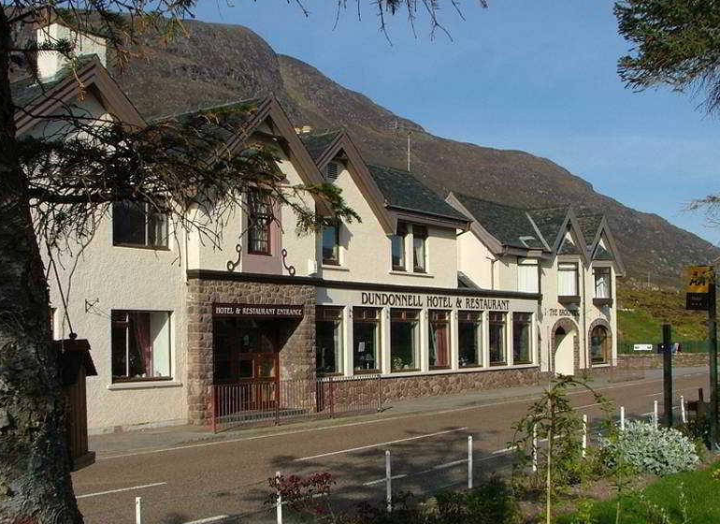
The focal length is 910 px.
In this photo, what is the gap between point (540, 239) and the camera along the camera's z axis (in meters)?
41.4

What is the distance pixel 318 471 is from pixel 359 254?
15411mm

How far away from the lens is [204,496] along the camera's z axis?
12.0 metres

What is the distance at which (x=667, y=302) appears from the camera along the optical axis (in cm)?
7700

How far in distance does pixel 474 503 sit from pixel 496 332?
1051 inches

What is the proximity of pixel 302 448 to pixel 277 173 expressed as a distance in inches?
456

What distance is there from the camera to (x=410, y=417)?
24188mm

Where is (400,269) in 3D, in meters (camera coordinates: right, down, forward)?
(1.39, 0.27, 31.04)

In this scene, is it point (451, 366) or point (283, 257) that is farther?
point (451, 366)

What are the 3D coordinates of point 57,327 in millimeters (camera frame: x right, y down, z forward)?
(-6258, 1344, 18790)

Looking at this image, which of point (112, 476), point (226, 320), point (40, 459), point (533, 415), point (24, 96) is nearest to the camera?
point (40, 459)

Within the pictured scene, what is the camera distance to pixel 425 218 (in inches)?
1256

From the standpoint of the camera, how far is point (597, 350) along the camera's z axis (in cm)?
4662

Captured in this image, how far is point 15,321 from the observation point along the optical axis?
4167mm

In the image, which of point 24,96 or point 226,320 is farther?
point 226,320

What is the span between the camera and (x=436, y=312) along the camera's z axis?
32020mm

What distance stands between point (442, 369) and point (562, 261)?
13364 mm

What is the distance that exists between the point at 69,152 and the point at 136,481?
30.9 ft

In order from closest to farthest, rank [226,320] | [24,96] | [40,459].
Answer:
[40,459]
[24,96]
[226,320]

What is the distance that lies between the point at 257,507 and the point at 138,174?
6.82 metres

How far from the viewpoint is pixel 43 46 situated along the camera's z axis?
5.84 meters

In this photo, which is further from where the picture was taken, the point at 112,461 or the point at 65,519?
the point at 112,461

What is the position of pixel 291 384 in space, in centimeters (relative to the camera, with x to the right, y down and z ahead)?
(-185, 328, 2443)
